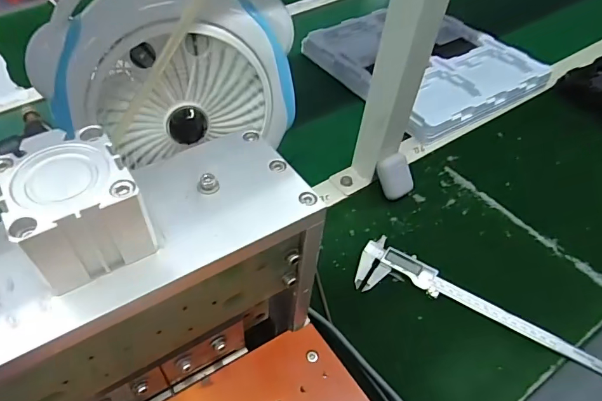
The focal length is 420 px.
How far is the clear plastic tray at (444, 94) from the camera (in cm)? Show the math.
Opposite edges: (302, 41), (551, 74)
True size: about 43.4 cm
Size in pixels = sqrt((551 - 302)^2 + (74 - 41)^2) = 251 px
Distance from the camera = focal length * true size / size in pixels = 420 * 43.4 / 251 = 72.6 cm
